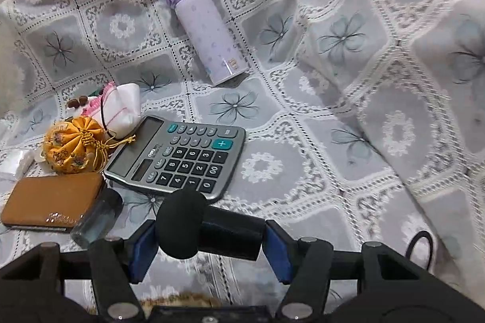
Query: Tell me if the small dark bottle would slide into a 2 centimetres opening without touching the sides.
Result: Nope.
Query: need distance the brown case at (53, 196) to the lilac flask at (208, 39)
Result: Close to 31.2 centimetres.
Query: What is the depth value of the calculator?
Result: 33.9 centimetres, roughly.
Query: Seen from the camera, which is farther off, the small dark bottle or the lilac flask?
Result: The lilac flask is farther.
